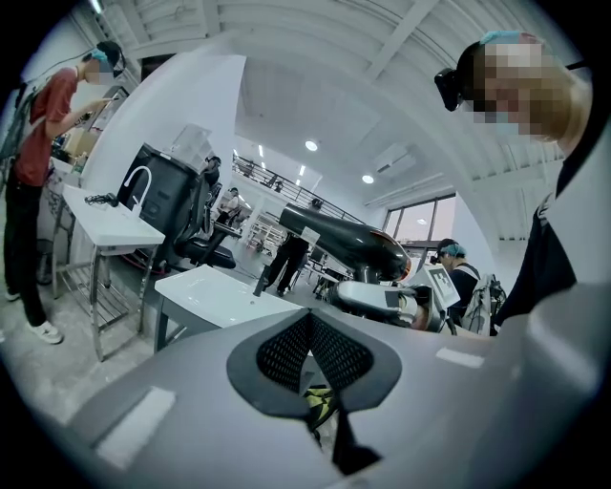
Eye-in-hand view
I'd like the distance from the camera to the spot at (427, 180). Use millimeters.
3638 millimeters
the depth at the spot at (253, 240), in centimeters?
561.6 centimeters
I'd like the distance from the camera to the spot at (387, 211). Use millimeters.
6099 millimeters
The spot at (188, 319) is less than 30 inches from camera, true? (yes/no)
yes
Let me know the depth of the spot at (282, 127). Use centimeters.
462.9 centimeters
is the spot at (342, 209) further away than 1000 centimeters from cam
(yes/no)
no
